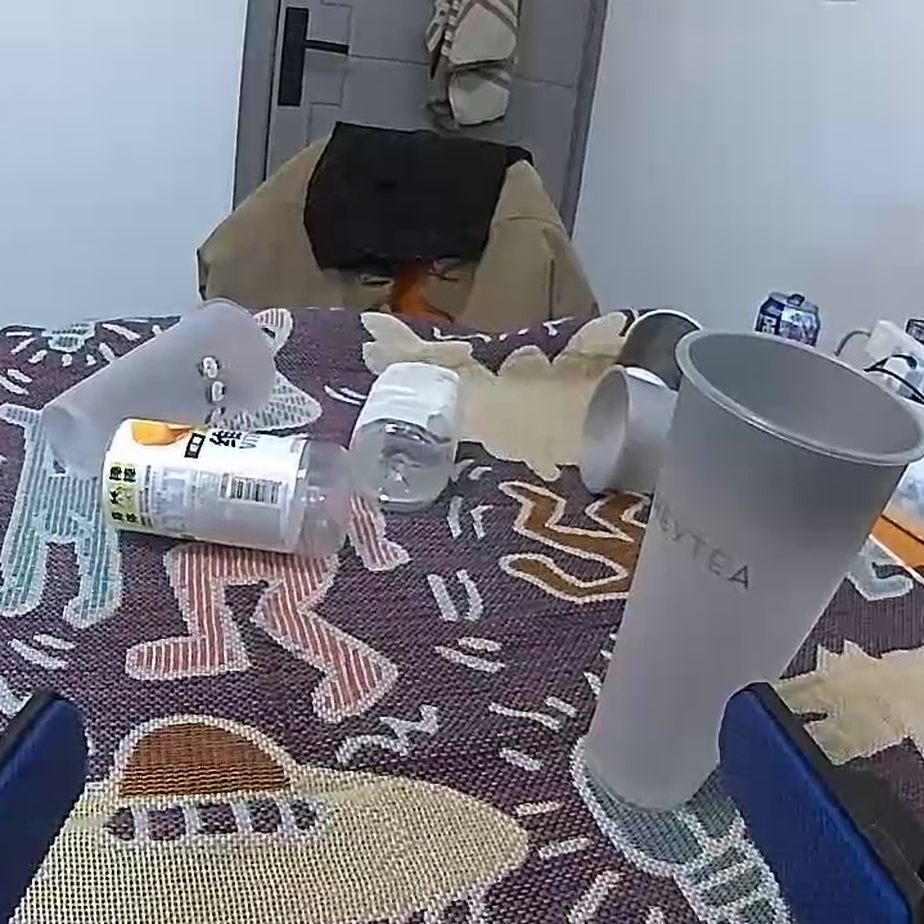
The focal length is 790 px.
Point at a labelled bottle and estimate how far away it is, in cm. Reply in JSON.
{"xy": [221, 485], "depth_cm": 39.9}
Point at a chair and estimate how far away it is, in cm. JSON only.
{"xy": [401, 228], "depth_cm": 112.7}
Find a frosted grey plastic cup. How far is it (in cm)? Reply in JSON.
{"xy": [735, 575], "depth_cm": 22.4}
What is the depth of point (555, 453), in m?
0.58
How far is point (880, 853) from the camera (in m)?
0.07
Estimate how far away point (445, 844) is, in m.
0.28
